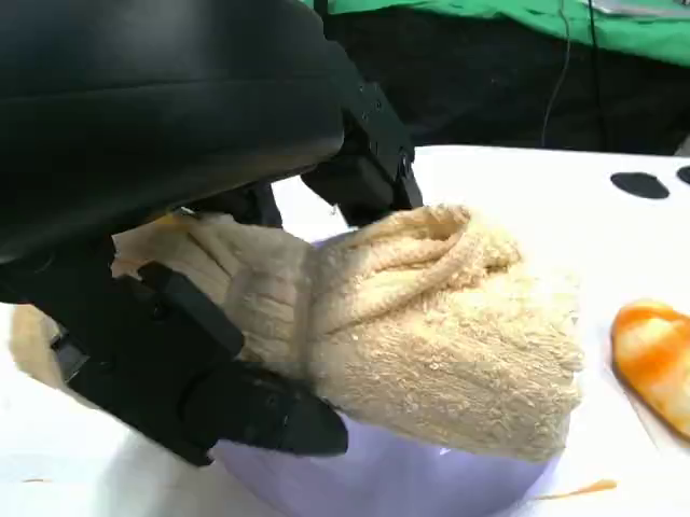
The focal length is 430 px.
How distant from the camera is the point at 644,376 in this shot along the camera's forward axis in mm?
232

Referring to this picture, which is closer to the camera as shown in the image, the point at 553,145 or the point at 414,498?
the point at 414,498

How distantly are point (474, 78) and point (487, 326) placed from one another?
767 millimetres

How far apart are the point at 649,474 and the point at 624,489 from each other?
0.69 inches

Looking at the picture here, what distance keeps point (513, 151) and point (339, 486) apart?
1.467 ft

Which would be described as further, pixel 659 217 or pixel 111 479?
pixel 659 217

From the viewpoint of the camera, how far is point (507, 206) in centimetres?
40.6

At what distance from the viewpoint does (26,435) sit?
209 mm

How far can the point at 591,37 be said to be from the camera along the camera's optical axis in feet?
2.29

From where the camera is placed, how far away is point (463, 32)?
0.72 metres

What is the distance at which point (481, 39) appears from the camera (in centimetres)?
72.2

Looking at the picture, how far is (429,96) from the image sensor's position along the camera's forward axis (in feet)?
2.59

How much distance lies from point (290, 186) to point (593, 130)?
655mm

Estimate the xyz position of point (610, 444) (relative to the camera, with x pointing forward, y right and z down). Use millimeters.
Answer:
(217, 135, 96)

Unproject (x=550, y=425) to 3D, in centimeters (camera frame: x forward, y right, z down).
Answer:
(10.0, 4.7, 3.9)

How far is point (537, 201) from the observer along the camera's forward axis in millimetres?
416

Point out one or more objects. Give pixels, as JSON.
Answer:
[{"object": "towel", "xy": [432, 323]}]

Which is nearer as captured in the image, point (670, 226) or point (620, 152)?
point (670, 226)
